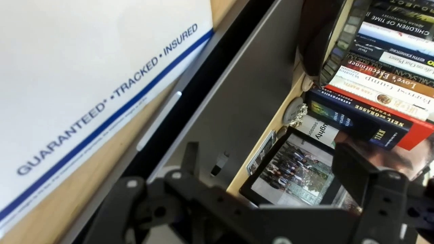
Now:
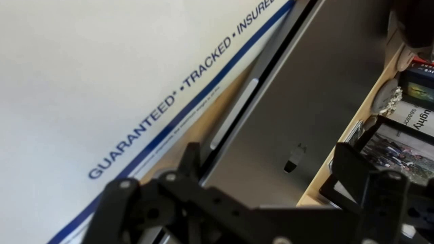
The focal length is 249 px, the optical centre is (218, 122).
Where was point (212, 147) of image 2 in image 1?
[138, 149]
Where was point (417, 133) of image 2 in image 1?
[317, 142]
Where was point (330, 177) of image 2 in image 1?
[249, 178]
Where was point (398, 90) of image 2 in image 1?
[304, 106]
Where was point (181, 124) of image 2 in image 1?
[110, 128]
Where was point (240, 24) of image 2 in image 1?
[166, 47]
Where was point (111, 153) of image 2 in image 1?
[41, 151]
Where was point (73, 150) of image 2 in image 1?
[3, 148]
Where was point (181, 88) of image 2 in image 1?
[112, 97]
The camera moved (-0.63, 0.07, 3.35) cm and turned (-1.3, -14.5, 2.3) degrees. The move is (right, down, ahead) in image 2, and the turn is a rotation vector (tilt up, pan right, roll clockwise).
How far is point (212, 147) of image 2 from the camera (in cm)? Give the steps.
Match in image 1: (138, 149)
Lens distortion: small
Without the rotation = (138, 149) rotated by (1.3, 14.5, -2.3) degrees = (205, 144)
Parallax in x = 205 - 212 = -7 px, too small to triangulate
Depth ~ 16.6 cm
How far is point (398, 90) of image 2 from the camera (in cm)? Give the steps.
Match in image 1: (304, 106)
Lens distortion: small
Without the rotation = (304, 106) rotated by (1.3, 14.5, -2.3) degrees = (382, 92)
Parallax in x = 382 - 398 = -16 px
Pixels from centre = 382 - 218 = 164 px
Depth = (focal length * move right - pixels from centre * move ahead) / parallax = (249 * (-0.63) - 164 * 3.35) / (-16) = (-156.87 - 549.4) / (-16) = -706.27 / (-16) = 44.1 cm
